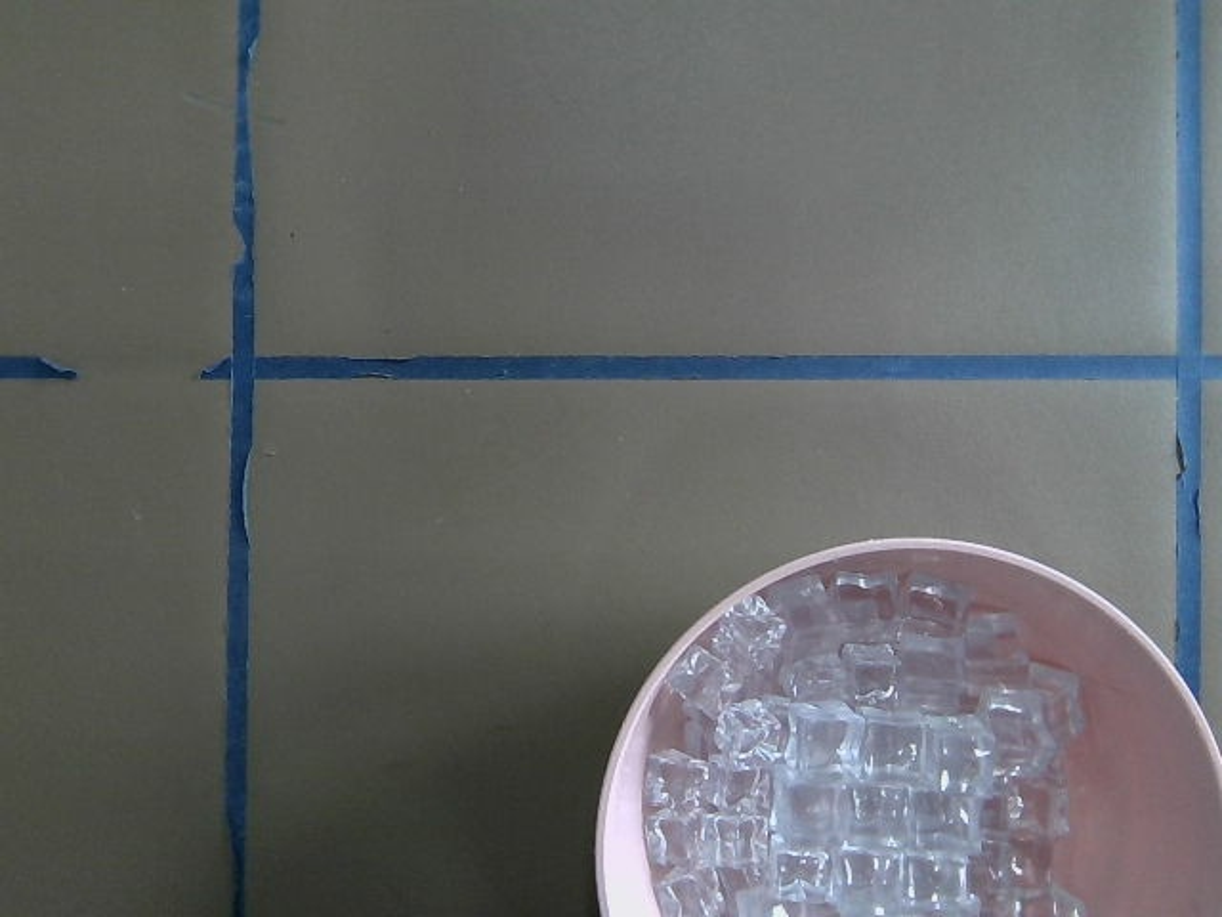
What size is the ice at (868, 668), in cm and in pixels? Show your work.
True size: about 2.2 cm
Endpoints: (867, 705), (870, 644)
Size in pixels = sqrt((870 - 867)^2 + (705 - 644)^2) = 61 px
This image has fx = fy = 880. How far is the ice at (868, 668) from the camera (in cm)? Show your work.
Distance = focal length * true size / size in pixels = 880 * 2.2 / 61 = 31.7 cm
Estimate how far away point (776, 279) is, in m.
0.377
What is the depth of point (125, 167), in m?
0.387
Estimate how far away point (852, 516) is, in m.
0.375
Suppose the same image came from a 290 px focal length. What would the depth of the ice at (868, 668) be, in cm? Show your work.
Distance = focal length * true size / size in pixels = 290 * 2.2 / 61 = 10.5 cm
